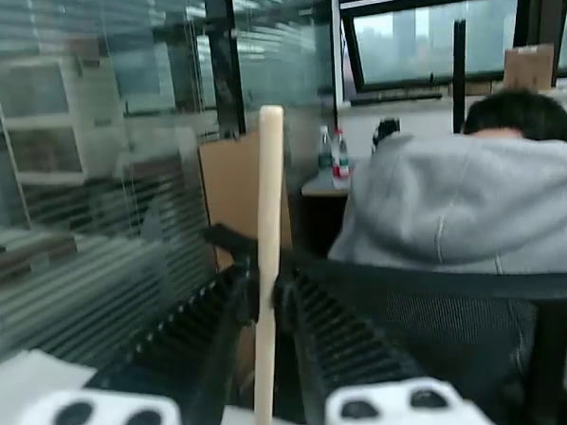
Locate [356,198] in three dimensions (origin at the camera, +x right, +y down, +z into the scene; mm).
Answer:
(116, -22, 688)

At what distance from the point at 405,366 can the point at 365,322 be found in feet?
0.052

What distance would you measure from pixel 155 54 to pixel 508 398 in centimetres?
83.9

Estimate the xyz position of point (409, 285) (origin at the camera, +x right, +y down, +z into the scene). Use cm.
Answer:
(13.8, 8.0, 48.1)

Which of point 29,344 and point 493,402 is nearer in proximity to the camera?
point 493,402

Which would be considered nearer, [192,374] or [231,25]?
[192,374]

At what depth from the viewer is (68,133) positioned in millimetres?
730

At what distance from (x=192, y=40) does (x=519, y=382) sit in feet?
2.920

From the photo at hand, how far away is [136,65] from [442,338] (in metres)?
0.727

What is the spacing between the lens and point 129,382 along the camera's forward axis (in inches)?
3.27

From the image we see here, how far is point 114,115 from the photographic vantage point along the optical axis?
805 mm

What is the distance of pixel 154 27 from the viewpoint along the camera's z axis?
872mm

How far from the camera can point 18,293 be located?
26.57 inches

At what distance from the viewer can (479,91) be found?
142.3cm

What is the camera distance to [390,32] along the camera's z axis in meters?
1.502

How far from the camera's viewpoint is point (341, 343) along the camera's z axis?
94 millimetres

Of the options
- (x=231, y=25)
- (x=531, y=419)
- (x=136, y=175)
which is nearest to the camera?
(x=531, y=419)

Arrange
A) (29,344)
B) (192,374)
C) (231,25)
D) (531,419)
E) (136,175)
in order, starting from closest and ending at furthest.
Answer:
1. (192,374)
2. (531,419)
3. (29,344)
4. (136,175)
5. (231,25)

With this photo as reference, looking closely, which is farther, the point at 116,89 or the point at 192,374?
the point at 116,89

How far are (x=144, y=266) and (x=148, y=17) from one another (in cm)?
50.5

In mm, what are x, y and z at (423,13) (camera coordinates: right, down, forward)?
(468, -666, 1440)

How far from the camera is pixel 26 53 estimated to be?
65.7cm

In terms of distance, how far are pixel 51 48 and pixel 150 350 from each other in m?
0.754
